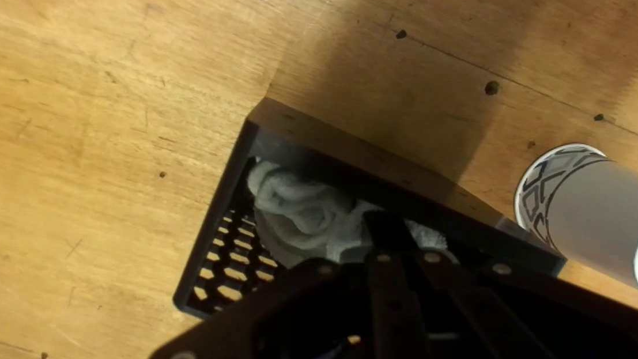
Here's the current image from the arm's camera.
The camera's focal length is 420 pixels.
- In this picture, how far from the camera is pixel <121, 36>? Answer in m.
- 0.258 m
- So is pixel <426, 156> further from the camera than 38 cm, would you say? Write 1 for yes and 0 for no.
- 0
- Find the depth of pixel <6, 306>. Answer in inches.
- 11.7 in
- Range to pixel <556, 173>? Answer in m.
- 0.276 m
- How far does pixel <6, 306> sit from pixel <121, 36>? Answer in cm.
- 21.2 cm
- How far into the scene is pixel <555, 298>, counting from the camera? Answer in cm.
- 10.9 cm
